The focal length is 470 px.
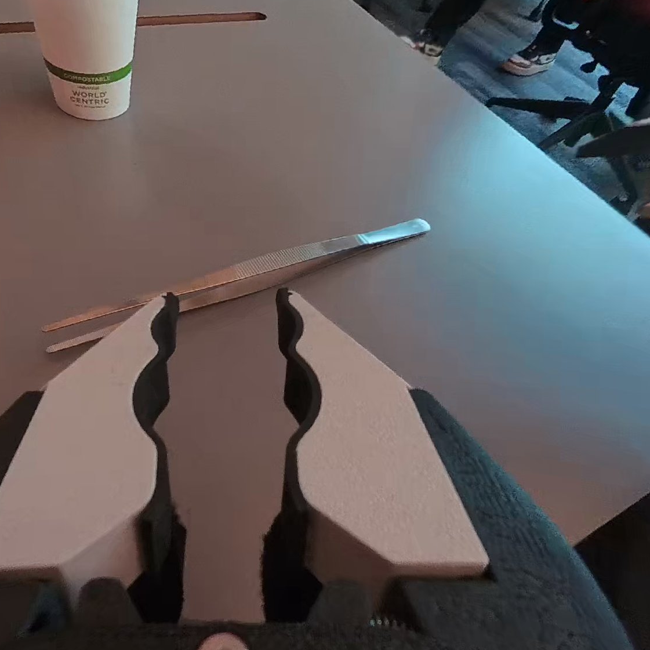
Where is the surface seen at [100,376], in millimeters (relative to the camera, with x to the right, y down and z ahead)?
(-47, 11, 89)

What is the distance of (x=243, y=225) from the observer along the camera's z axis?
34.3 centimetres

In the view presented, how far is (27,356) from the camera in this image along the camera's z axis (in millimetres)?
230

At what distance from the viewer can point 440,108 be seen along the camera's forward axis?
531 millimetres

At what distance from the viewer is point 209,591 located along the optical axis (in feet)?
0.647

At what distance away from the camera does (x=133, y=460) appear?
2.84 inches

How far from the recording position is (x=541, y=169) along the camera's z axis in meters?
0.507

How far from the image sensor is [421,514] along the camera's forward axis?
7.3 centimetres

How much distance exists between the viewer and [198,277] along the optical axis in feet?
0.988

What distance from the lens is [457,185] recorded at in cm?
45.2

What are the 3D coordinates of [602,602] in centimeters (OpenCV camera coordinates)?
(3.4, 3.6, 6.7)
